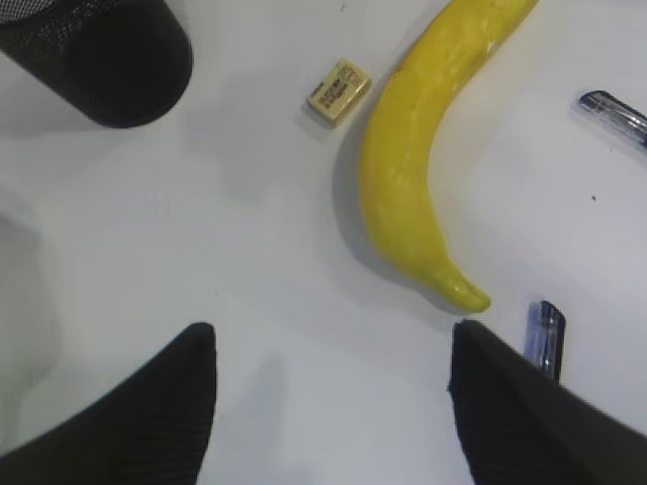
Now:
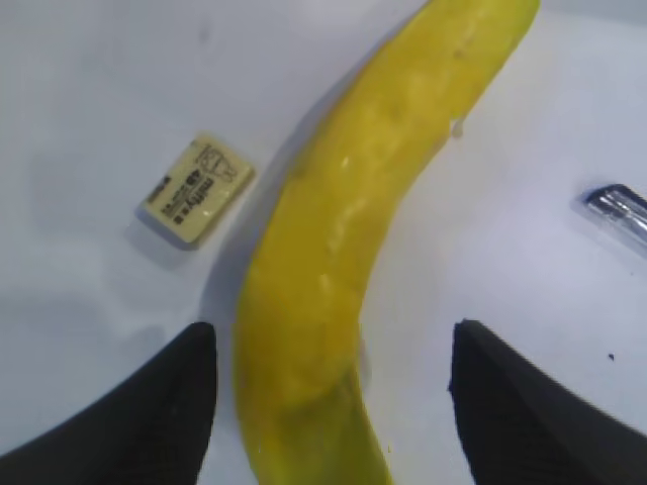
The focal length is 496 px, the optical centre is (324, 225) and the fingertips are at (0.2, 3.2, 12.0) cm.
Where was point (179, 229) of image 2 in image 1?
[327, 111]
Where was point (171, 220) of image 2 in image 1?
[323, 106]
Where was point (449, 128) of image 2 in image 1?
[488, 47]
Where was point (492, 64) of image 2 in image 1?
[514, 11]
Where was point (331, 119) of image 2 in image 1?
[419, 41]
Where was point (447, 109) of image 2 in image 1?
[486, 36]
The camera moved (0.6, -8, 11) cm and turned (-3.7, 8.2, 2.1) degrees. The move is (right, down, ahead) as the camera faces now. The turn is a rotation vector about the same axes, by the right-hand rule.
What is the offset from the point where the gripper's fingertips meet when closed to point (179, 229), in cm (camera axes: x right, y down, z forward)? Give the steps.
In image 1: (327, 111)
Lens distortion: small
Corrected for the turn = (327, 111) rotated by (3.7, -8.2, -2.1) degrees = (250, 77)
Disparity in y = 77 - 229 = -152 px
Pixels from centre = 77 - 225 = -148 px
Depth = (focal length * move down - pixels from centre * move ahead) / disparity = (496 * (-8) - (-148) * 11) / (-152) = (-3968 - (-1628)) / (-152) = -2340 / (-152) = 15.4 cm
Right of the camera = (x - centre x) * depth / focal length = (179 - 324) * 15.4 / 496 = -4.5 cm
Down from the camera = (y - centre y) * depth / focal length = (229 - 225) * 15.4 / 496 = 0.1 cm
From the fingertips = (right, down, depth) - fingertips = (-4.5, 0.1, 15.4) - (0.2, 3.2, 12.0) = (-4.7, -3.1, 3.4) cm
Between the fingers? no
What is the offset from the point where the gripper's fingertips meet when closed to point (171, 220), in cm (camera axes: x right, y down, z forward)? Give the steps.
In image 1: (323, 106)
Lens distortion: small
Corrected for the turn = (323, 106) rotated by (3.7, -8.2, -2.1) degrees = (246, 71)
Disparity in y = 71 - 220 = -149 px
Pixels from centre = 71 - 225 = -154 px
Depth = (focal length * move down - pixels from centre * move ahead) / disparity = (496 * (-8) - (-154) * 11) / (-149) = (-3968 - (-1694)) / (-149) = -2274 / (-149) = 15.3 cm
Right of the camera = (x - centre x) * depth / focal length = (171 - 324) * 15.3 / 496 = -4.7 cm
Down from the camera = (y - centre y) * depth / focal length = (220 - 225) * 15.3 / 496 = -0.2 cm
From the fingertips = (right, down, depth) - fingertips = (-4.7, -0.2, 15.3) - (0.2, 3.2, 12.0) = (-4.9, -3.4, 3.3) cm
Between the fingers? no
